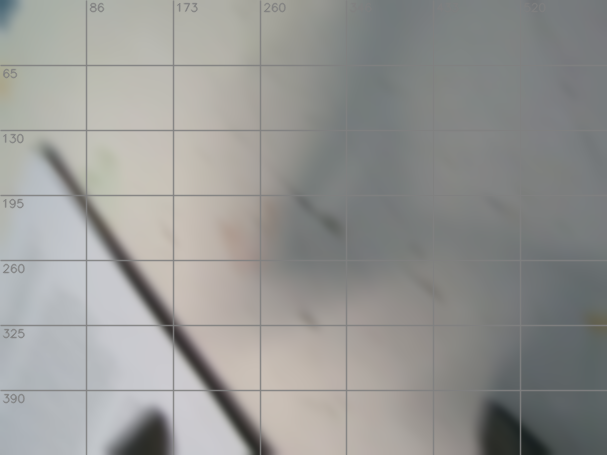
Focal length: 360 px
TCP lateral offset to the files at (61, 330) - 14 cm to the left
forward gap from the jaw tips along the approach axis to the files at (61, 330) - 9 cm
